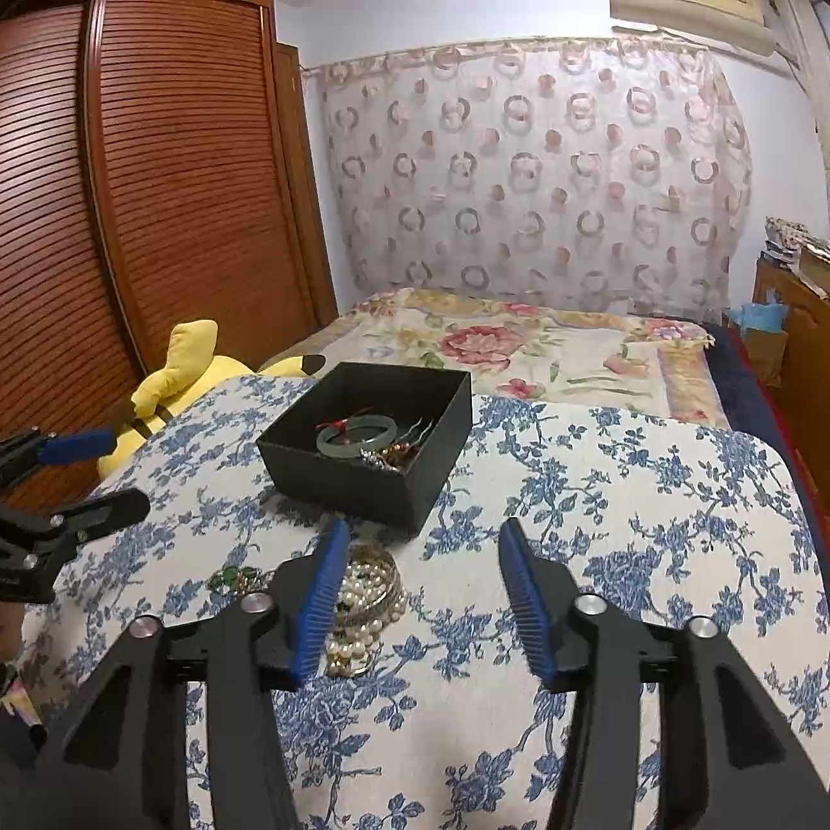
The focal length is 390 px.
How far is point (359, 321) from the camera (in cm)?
134.9
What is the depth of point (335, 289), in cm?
229.3
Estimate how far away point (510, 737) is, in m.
0.146
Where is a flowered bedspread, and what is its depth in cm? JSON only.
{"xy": [526, 352], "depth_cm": 110.2}
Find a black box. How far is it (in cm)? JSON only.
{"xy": [405, 393], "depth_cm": 35.1}
